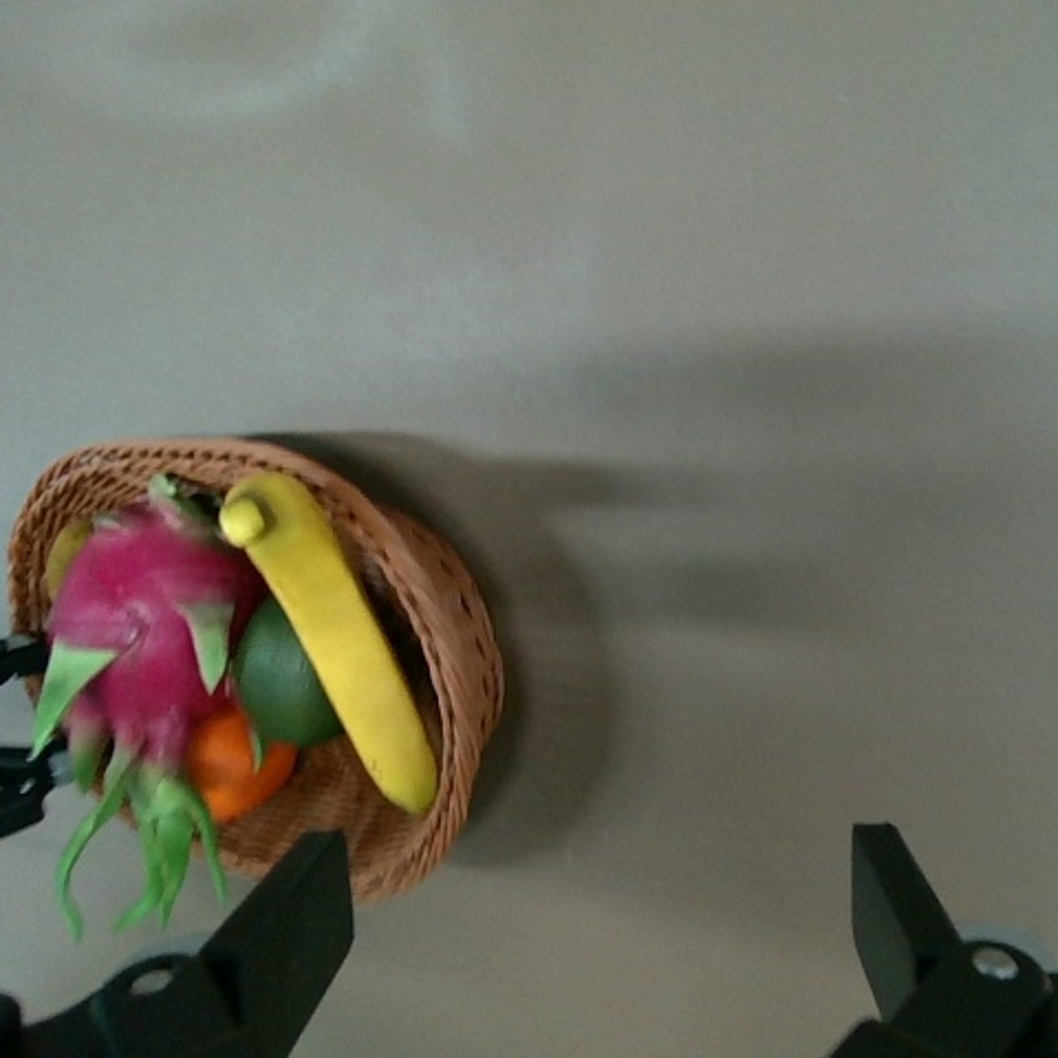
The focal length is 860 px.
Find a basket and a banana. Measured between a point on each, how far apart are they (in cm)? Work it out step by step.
Basket: at (424, 594), depth ≈ 37.2 cm
Banana: at (272, 516), depth ≈ 40.6 cm
Difference across the image ≈ 8.9 cm
Depth difference = 40.6 − 37.2 = 3.4 cm
Distance = √(difference across the image² + depth difference²) = √(8.9² + 3.4²) = 9.5 cm
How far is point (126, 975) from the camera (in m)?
0.104
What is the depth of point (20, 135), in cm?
51.8
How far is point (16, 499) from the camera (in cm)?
60.0
